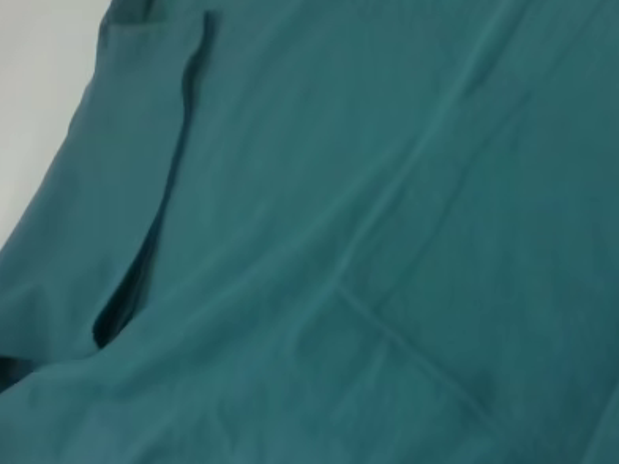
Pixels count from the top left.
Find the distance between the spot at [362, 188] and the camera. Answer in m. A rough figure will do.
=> Somewhere near 0.35 meters.
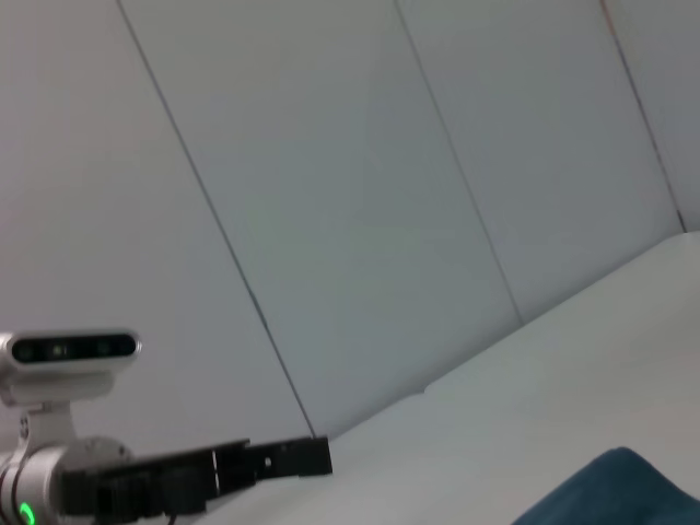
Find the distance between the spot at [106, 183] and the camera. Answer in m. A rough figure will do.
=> Somewhere near 0.81 meters.
